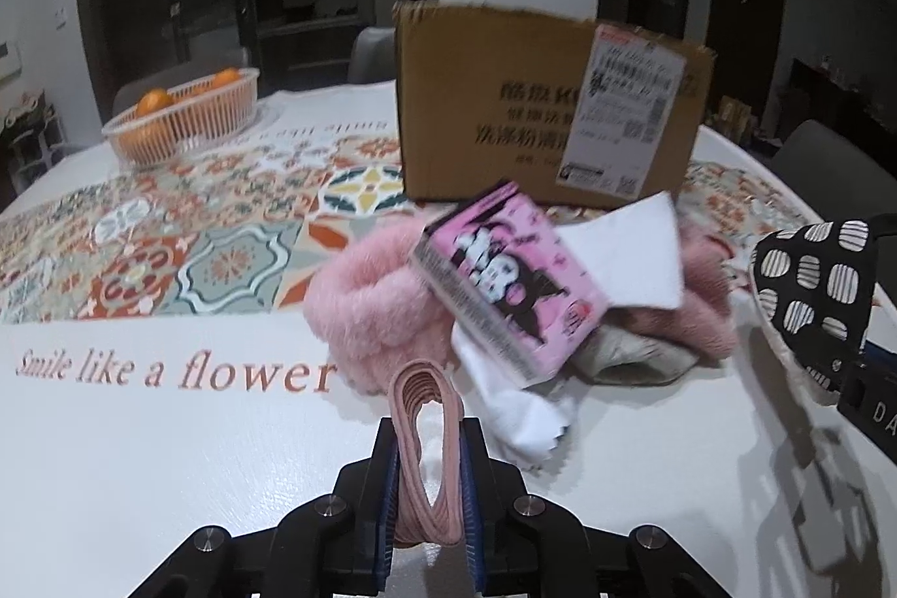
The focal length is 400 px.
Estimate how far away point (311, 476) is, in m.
0.15
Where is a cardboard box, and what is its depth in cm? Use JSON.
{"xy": [489, 82], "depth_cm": 22.2}
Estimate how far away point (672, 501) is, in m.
0.14
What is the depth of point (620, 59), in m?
0.20
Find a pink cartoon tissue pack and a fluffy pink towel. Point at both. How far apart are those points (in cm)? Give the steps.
Pink cartoon tissue pack: pixel (496, 263), depth: about 14.0 cm
Fluffy pink towel: pixel (376, 315), depth: about 14.7 cm
Offset across the image: about 4.7 cm
Depth offset = 14.7 - 14.0 = 0.7 cm
Straight-line distance = sqrt(offset across the image^2 + depth offset^2) = sqrt(4.7^2 + 0.7^2) = 4.8 cm
